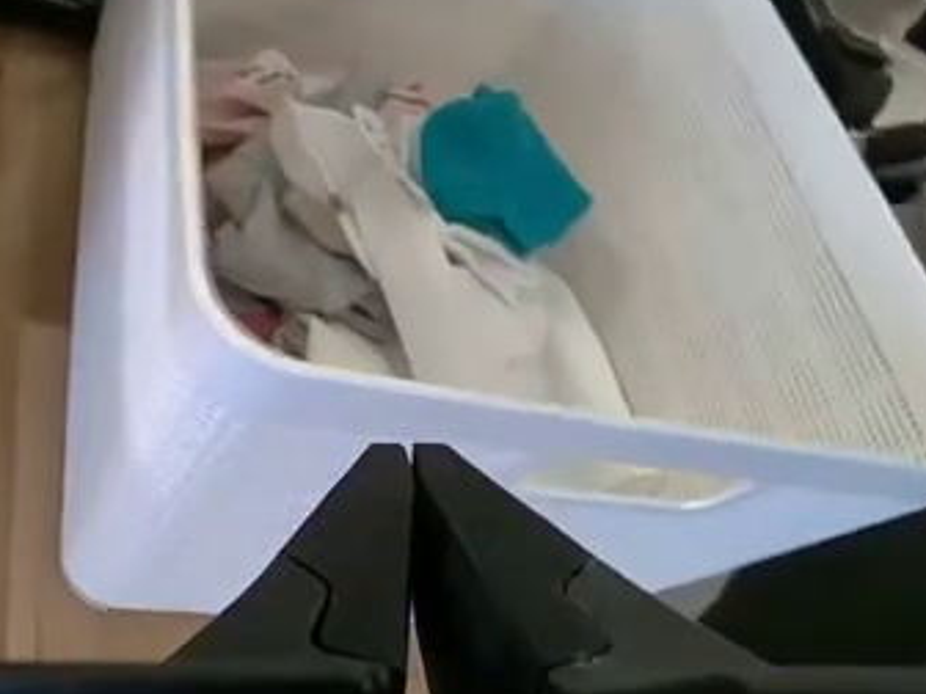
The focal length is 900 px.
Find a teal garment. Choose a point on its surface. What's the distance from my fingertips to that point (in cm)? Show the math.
Where the fingertips would meet: pixel (416, 488), depth ≈ 11.0 cm
Teal garment: pixel (497, 177), depth ≈ 44.0 cm
Forward = object depth - fingertip depth = 44.0 - 11.0 = 33.0 cm
Right of the fingertips ≈ 7.1 cm
Down from the fingertips ≈ -9.5 cm
Total distance = √(forward² + right² + down²) = √(33.0² + 7.1² + (-9.5)²) = 35.1 cm
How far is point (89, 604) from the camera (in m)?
0.35
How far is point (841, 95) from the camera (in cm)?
66.6
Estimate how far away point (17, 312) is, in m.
0.41
